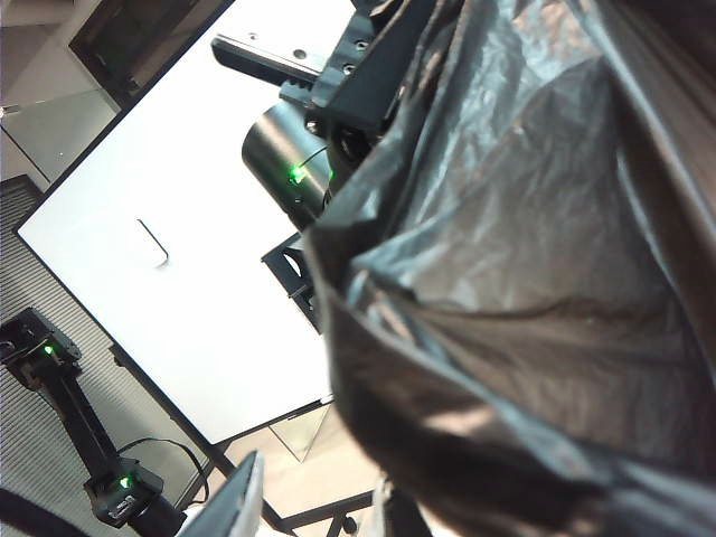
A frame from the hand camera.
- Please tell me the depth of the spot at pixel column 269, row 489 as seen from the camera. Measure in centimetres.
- 251.1 centimetres
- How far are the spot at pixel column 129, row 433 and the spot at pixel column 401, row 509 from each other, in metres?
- 2.944 metres
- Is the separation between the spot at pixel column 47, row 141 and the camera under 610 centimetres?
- Yes
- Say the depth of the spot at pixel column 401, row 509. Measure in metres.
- 0.081 metres
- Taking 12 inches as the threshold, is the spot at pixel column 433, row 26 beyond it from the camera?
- No
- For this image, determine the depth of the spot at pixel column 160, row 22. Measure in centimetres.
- 288.3 centimetres
